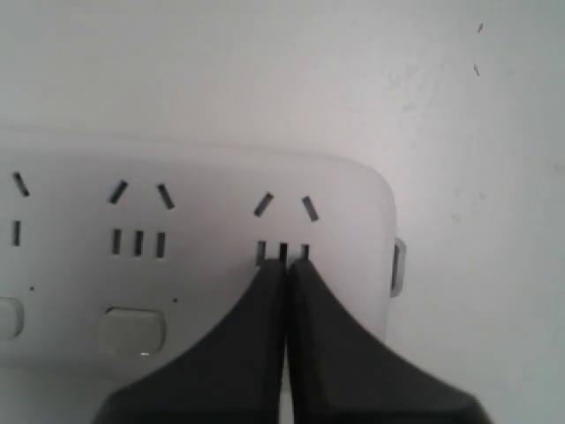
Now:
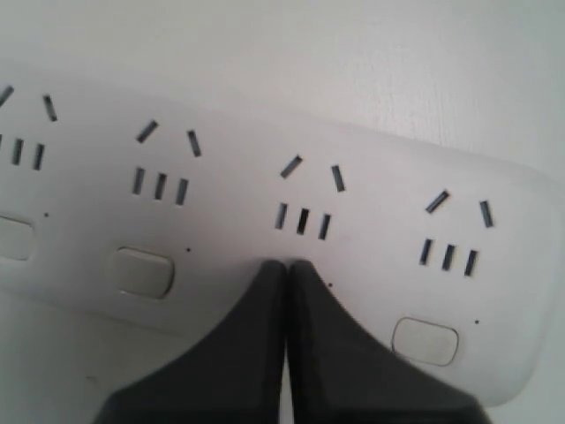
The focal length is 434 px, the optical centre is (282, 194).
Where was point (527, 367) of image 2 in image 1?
hidden
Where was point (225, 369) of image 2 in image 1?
on the gripper
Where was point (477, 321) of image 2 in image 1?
hidden
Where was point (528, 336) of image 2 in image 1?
hidden
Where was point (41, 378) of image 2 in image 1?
out of view
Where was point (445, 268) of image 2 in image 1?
hidden
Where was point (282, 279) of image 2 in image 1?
on the gripper
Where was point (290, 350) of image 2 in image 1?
on the gripper
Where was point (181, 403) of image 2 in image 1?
on the gripper
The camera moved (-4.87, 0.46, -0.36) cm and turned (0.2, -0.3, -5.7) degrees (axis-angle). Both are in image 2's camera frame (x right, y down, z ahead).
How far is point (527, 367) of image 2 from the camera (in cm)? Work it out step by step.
Same point in image 1: hidden, so can't triangulate
Depth by eye ≈ 12.6 cm
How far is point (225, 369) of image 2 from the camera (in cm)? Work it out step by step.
Same point in image 1: it moves with the camera, so can't triangulate
Depth by eye ≈ 6.5 cm
